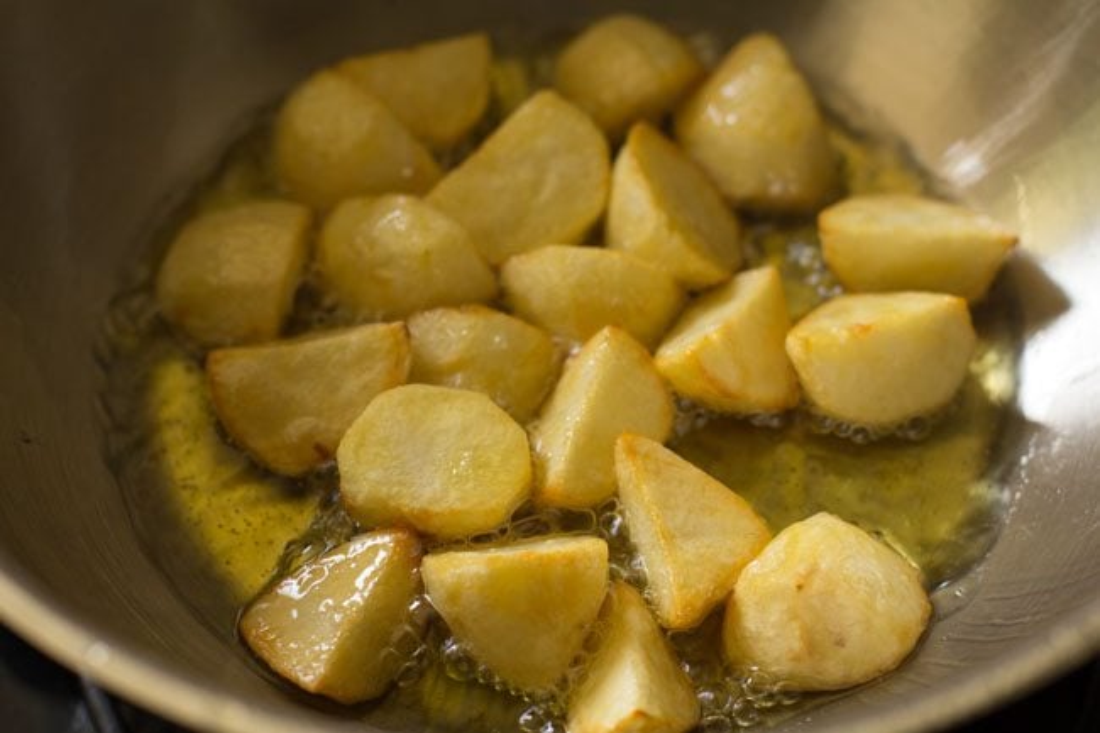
Prompt: what's the real distance the pale yellow potato at (825, 608) to the spot at pixel (55, 248)
Report lengths in m.
Response: 0.202 m

Prompt: Which sits in front relative to the camera, the spot at pixel (875, 161) or the pale yellow potato at (825, 608)?
Response: the pale yellow potato at (825, 608)

Prompt: depth of the spot at pixel (55, 248)
Report lengths in m.
Response: 0.464 m

